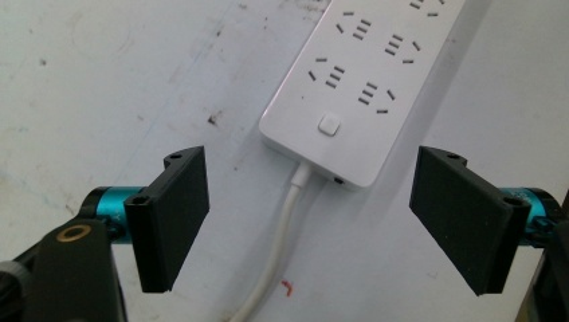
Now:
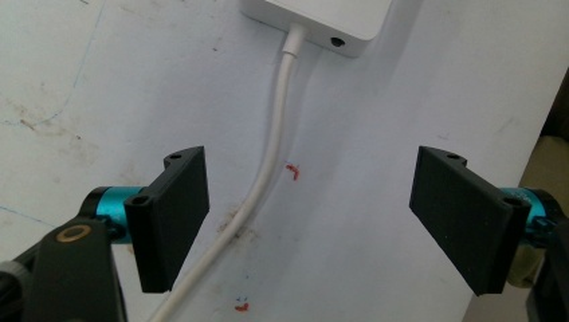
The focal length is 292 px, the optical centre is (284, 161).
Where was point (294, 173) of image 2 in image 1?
[288, 290]
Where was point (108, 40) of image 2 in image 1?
[150, 150]
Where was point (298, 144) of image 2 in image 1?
[295, 262]
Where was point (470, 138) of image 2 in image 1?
[458, 280]
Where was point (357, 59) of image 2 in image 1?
[357, 193]
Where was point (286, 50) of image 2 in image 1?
[294, 182]
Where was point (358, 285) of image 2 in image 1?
out of view
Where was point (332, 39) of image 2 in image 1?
[334, 178]
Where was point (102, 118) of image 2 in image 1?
hidden
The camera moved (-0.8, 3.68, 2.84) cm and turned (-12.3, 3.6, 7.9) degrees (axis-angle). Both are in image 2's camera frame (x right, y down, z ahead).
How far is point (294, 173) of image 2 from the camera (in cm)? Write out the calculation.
In image 1: (288, 290)
Lens distortion: small
With the camera's turn undone = (288, 290) rotated by (12.3, -3.6, -7.9) degrees = (282, 220)
Disparity in y = 220 − 173 = 47 px
Pixels from centre = 220 − 161 = 59 px
Depth = (focal length × move down − pixels from centre × move ahead) / disparity = (292 × 3.68 − 59 × 2.84) / 47 = (1074.56 − 167.56) / 47 = 907 / 47 = 19.3 cm
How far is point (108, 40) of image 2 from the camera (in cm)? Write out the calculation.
In image 1: (150, 150)
Lens distortion: small
With the camera's turn undone = (150, 150) rotated by (12.3, -3.6, -7.9) degrees = (119, 106)
Disparity in y = 106 − 40 = 66 px
Pixels from centre = 106 − 161 = -55 px
Depth = (focal length × move down − pixels from centre × move ahead) / disparity = (292 × 3.68 − (-55) × 2.84) / 66 = (1074.56 − (-156.2)) / 66 = 1230.76 / 66 = 18.6 cm
